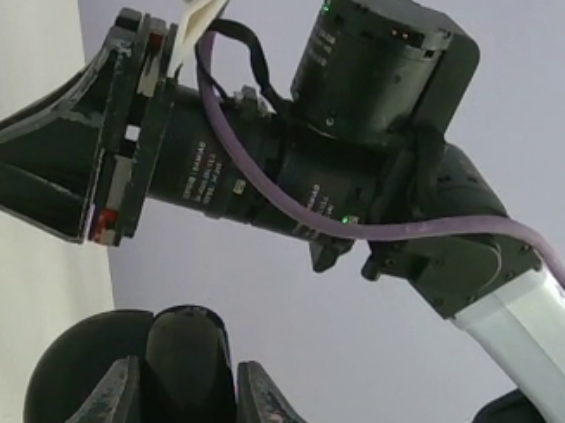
From where the picture was taken, point (522, 138) is about 846 mm away.
Point (37, 37) appears at a camera distance of 548 mm.
Checking point (432, 106) against point (218, 232), the farther from the camera turns out to be point (218, 232).
The distance from the camera to point (550, 334) comes out to 355 mm.
